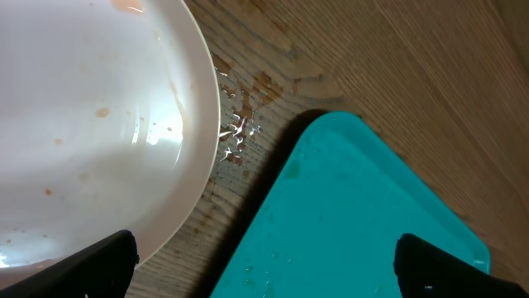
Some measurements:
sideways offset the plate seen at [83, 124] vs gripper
100 mm to the left
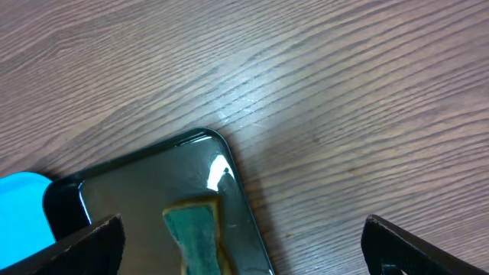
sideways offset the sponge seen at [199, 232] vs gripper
41 mm to the left
